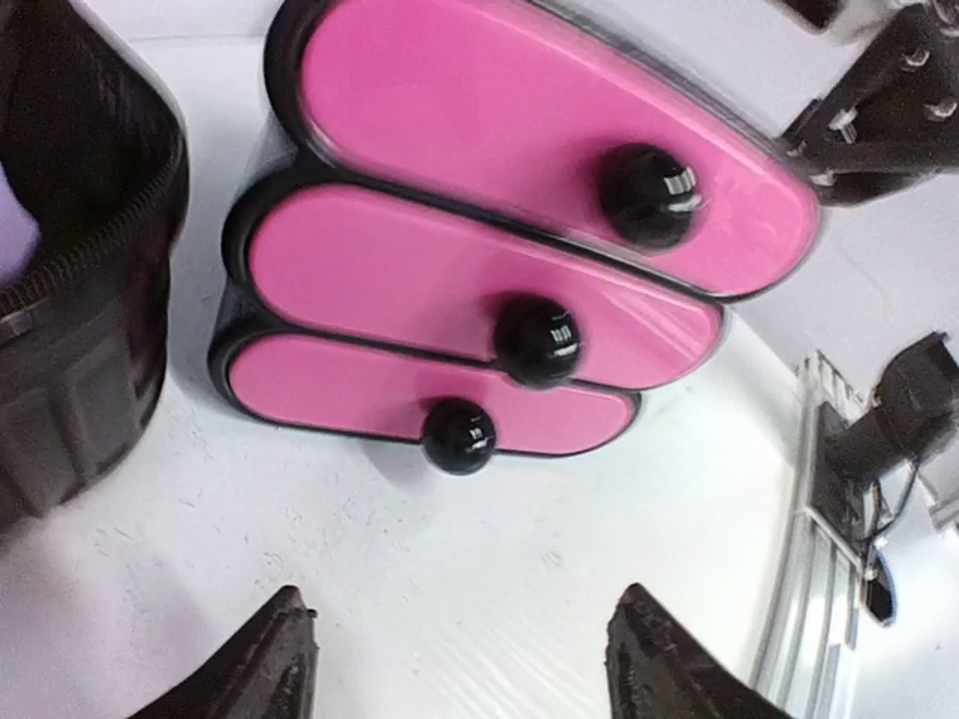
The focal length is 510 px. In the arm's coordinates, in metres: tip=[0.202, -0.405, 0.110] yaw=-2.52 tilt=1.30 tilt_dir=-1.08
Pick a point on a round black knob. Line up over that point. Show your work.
Round black knob: pixel (457, 427)
Spot straight below the gripper: (350, 681)
Error right in the image ≈ 0.018 m
Error up in the image ≈ 0.088 m
Image right, in the arm's axes = (cos(yaw), sin(yaw)) = (cos(-2.52), sin(-2.52)) = (-0.813, -0.582)
Image up, in the arm's axes = (-sin(yaw), cos(yaw)) = (0.582, -0.813)
Move = error right × image right + error up × image up = 0.018 × (-0.813, -0.582) + 0.088 × (0.582, -0.813) = (0.037, -0.082) m
New position = tip + move = (0.202, -0.405) + (0.037, -0.082) = (0.239, -0.487) m
Distance to move = √(0.037² + (-0.082)²) = 0.090 m
Lined up before moving (within 0.02 m)? 0.090 ≥ 0.02, so no
